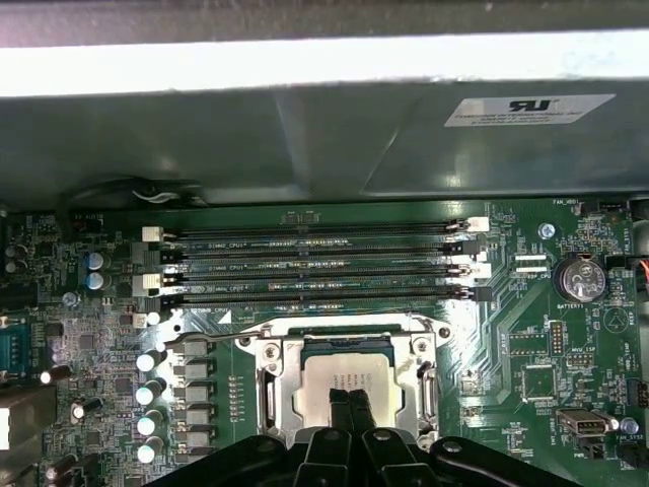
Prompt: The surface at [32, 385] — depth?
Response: Approximately 184 millimeters.

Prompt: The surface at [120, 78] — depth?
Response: Approximately 43 millimeters.

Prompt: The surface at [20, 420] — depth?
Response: Approximately 165 millimeters.

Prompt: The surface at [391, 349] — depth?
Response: Approximately 183 millimeters.

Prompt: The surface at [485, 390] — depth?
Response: Approximately 190 millimeters.

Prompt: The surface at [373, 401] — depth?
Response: Approximately 180 millimeters.

